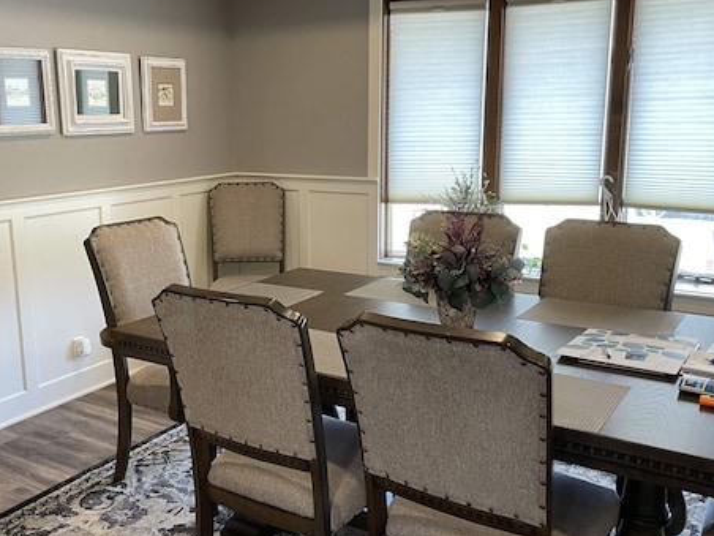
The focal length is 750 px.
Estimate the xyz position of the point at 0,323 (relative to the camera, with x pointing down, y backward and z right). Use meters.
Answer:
(0.27, -3.50, -1.72)

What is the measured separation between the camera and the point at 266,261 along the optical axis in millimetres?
4799

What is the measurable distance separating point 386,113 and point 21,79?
205cm

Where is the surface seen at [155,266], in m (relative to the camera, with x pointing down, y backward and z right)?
(-0.01, -2.99, -0.82)

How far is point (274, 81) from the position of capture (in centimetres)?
476

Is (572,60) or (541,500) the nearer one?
(541,500)

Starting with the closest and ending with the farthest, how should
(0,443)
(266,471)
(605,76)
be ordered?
(266,471) < (0,443) < (605,76)

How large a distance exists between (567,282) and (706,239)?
4.29 feet

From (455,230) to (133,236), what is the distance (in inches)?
53.2

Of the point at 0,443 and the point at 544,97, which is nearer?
the point at 0,443

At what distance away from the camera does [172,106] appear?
443 centimetres

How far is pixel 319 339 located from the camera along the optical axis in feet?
7.70

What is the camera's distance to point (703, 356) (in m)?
2.18

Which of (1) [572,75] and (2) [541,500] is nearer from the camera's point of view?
(2) [541,500]

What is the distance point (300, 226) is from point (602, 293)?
7.45 feet

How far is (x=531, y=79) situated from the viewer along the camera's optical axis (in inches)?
164

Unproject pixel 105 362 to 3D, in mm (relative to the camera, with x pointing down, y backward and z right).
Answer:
(534, -4110, -1419)

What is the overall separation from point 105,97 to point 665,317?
294 cm

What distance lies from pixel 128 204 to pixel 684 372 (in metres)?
3.07

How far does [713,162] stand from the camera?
12.5ft

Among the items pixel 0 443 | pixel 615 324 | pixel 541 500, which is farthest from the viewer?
pixel 0 443

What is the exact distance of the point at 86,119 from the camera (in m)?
3.84

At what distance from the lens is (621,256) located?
9.71 feet
